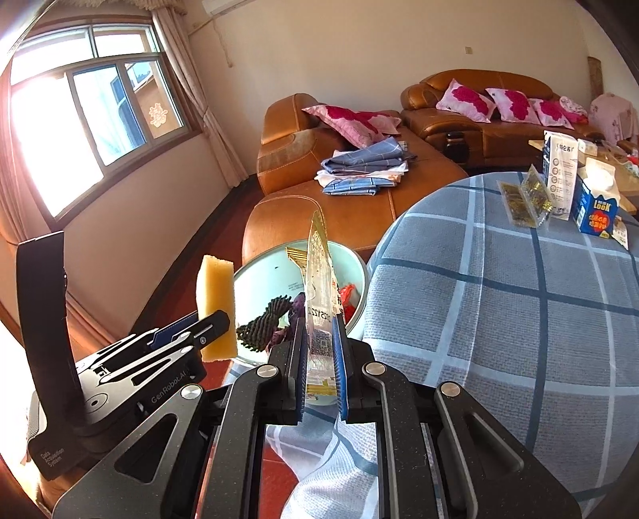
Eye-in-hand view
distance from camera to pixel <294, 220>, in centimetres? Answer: 95.3 cm
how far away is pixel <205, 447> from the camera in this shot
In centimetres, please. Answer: 5.2 cm
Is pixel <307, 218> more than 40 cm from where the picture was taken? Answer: yes
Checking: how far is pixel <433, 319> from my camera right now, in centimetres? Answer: 20.4 cm
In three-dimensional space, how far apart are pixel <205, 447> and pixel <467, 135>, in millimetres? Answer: 1979 mm
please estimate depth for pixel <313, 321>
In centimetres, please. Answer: 12.3 cm
